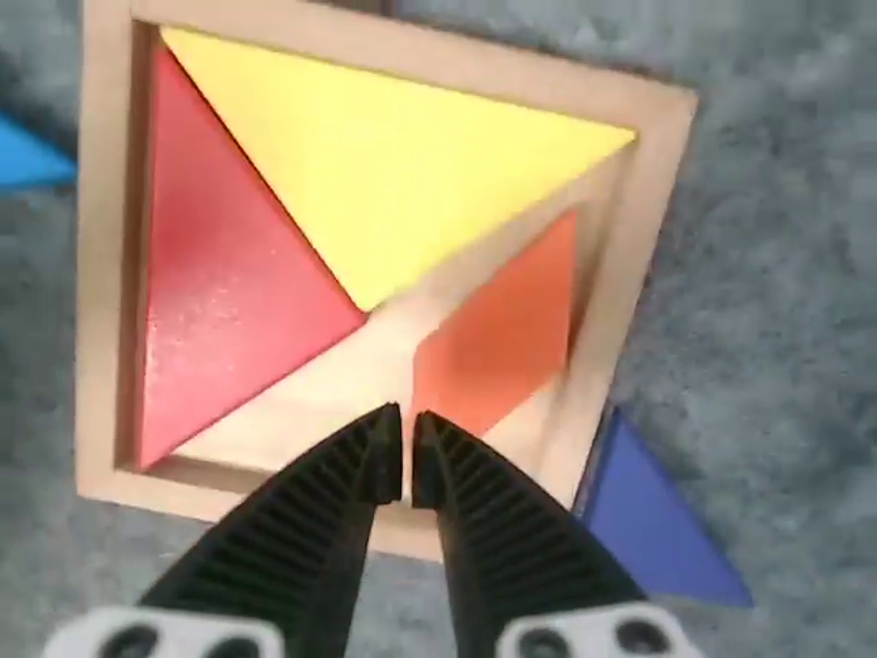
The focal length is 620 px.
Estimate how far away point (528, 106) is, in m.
0.13
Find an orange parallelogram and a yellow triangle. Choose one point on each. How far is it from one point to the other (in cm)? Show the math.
Orange parallelogram: pixel (500, 331), depth ≈ 14.4 cm
Yellow triangle: pixel (385, 180), depth ≈ 13.4 cm
Offset in the image plane ≈ 4.2 cm
Depth offset = 14.4 − 13.4 = 1.0 cm
Straight-line distance = √(offset in the image plane² + depth offset²) = √(4.2² + 1.0²) = 4.3 cm
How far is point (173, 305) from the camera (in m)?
0.15
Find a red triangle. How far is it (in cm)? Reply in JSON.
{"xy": [226, 294], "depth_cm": 14.4}
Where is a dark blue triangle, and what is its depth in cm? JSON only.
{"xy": [651, 527], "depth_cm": 15.4}
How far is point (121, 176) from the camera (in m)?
0.14
